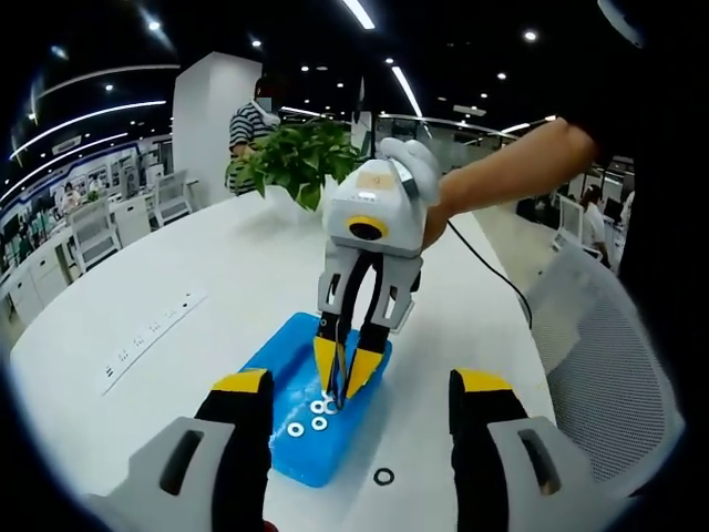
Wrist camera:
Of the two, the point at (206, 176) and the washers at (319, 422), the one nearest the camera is the washers at (319, 422).
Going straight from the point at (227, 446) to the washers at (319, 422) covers 18.4 cm.
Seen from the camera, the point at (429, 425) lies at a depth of 19.8 cm.
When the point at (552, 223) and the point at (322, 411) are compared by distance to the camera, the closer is the point at (322, 411).
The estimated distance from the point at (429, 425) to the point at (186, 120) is 366.1 cm.
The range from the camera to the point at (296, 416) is 20.0 cm.
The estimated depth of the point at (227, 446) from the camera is 4.5 cm.
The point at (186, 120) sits 200.2 cm from the camera.
